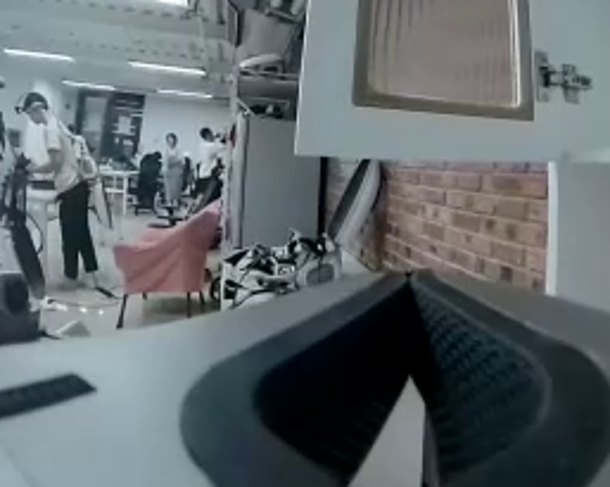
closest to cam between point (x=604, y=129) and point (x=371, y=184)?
point (x=604, y=129)

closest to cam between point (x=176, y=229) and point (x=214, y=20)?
point (x=176, y=229)

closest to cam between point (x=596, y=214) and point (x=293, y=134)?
point (x=596, y=214)

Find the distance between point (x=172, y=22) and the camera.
3.67m

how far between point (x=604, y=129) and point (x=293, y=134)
2.14m

